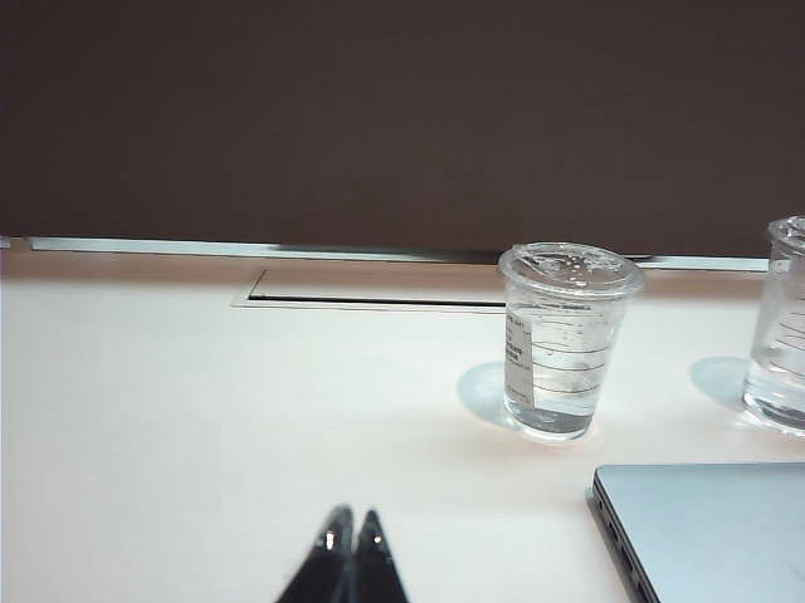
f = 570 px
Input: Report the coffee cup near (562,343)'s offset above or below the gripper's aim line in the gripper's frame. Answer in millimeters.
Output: Down by 126 mm.
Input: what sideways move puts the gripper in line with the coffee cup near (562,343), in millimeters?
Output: Right by 105 mm.
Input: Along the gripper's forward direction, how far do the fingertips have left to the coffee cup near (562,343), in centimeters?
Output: 25 cm.
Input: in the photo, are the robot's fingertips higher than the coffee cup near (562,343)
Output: No.
